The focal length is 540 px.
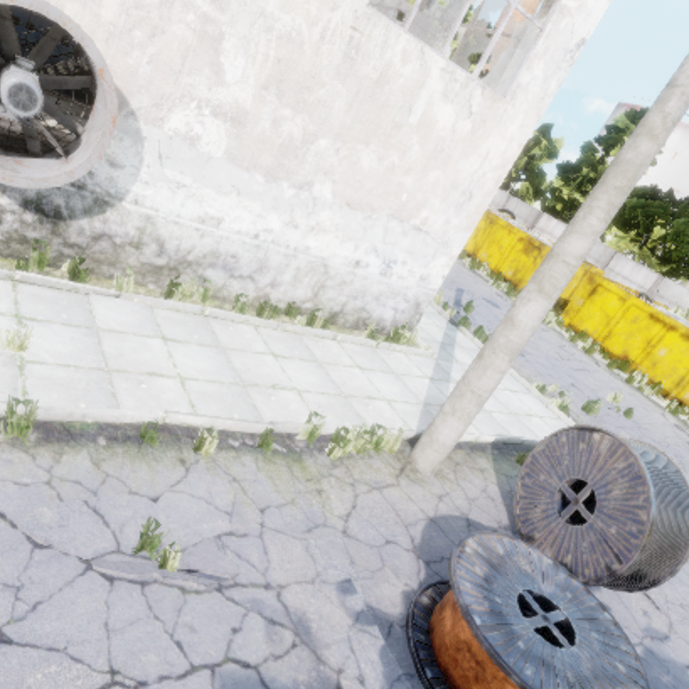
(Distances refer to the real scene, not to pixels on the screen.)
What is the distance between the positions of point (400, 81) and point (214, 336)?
5.39 meters

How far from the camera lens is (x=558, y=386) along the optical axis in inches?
605

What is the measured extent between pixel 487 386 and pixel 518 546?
2.35 m

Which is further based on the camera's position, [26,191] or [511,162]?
[511,162]

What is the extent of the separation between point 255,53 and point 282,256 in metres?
3.45

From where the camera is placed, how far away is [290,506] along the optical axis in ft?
20.3

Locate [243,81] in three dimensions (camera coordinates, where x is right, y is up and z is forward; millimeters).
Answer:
(-1564, 3964, 8292)

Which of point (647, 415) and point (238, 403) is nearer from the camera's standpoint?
point (238, 403)

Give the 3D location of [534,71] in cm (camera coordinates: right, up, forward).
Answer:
(357, 517, 1083)

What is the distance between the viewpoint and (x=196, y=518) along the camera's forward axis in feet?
17.4

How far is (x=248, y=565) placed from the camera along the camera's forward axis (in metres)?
5.17

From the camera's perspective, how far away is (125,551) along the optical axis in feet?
15.2

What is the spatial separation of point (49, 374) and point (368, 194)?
22.0ft

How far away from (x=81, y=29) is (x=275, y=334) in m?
5.47

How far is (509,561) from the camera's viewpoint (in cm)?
574

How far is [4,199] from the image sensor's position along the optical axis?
297 inches

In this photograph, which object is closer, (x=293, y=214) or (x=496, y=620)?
(x=496, y=620)

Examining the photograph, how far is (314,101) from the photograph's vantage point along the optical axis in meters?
9.02

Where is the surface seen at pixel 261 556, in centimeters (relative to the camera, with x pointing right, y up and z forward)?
(-85, -217, 534)

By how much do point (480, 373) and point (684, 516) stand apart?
296cm

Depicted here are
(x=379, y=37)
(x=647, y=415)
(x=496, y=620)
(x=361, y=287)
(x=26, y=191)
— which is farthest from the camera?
(x=647, y=415)

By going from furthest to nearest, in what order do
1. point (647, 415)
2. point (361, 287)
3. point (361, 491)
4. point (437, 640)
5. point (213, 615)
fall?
1. point (647, 415)
2. point (361, 287)
3. point (361, 491)
4. point (437, 640)
5. point (213, 615)

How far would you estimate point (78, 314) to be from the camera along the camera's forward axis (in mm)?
7582
